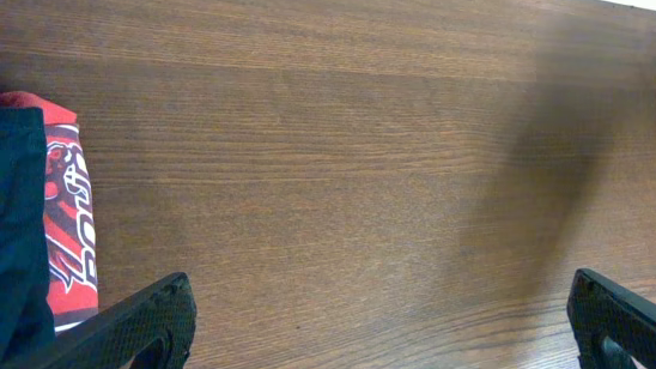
In end-effector coordinates, the vertical delta from the gripper's pointing axis to the dark garment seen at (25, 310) is 8 cm down.
Only counting the approach direction, the cloth seen at (67, 218) is forward of the fingertip plane by 12 cm.
The fingertips would draw even with the dark garment after a forward move of 6 cm.
From the hand's current position, the dark garment is to the left.
Measured left/right from the fingertips, the cloth seen at (67, 218) sits 19 cm left.
